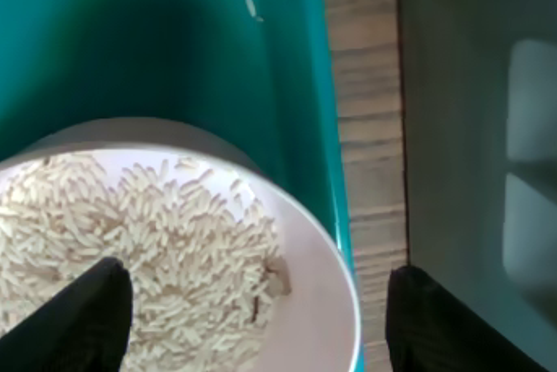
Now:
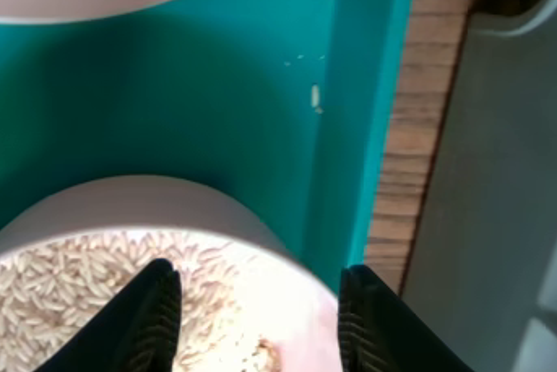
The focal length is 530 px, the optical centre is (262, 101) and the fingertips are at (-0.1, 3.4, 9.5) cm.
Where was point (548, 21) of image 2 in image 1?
out of view
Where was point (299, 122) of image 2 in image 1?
[243, 31]
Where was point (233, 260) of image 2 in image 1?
[216, 189]
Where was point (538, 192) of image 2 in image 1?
[485, 38]
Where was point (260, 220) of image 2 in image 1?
[235, 147]
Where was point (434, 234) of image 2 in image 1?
[418, 124]
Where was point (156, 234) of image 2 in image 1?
[131, 177]
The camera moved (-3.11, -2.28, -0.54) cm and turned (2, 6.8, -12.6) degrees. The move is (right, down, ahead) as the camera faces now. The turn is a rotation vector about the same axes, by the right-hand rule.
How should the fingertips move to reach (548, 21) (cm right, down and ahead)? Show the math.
Match in image 1: out of view, so can't triangulate
Estimated depth ≈ 13.0 cm
Right of the camera = (x - centre x) · depth / focal length = (548 - 262) · 13.0 / 530 = 7.0 cm
Down from the camera = (y - centre y) · depth / focal length = (21 - 101) · 13.0 / 530 = -2.0 cm
Offset = (right, down, depth) - fingertips = (7.0, -2.0, 13.0) - (-0.1, 3.4, 9.5) = (7.1, -5.4, 3.5) cm
Between the fingers? no
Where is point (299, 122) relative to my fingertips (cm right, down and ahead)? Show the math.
Match in image 1: (243, 31)
Lens distortion: small
Without the rotation = (243, 31) rotated by (-2, -6.8, 12.6) degrees = (194, 40)
Parallax in x = 194 - 299 = -105 px
Pixels from centre = 194 - 262 = -68 px
Depth = (focal length · move right - pixels from centre · move ahead) / parallax = (530 · (-3.11) - (-68) · (-0.54)) / (-105) = (-1648.3 - 36.72) / (-105) = -1685.02 / (-105) = 16.0 cm
Right of the camera = (x - centre x) · depth / focal length = (299 - 262) · 16.0 / 530 = 1.1 cm
Down from the camera = (y - centre y) · depth / focal length = (122 - 101) · 16.0 / 530 = 0.6 cm
Offset = (right, down, depth) - fingertips = (1.1, 0.6, 16.0) - (-0.1, 3.4, 9.5) = (1.2, -2.8, 6.5) cm
Between the fingers? no
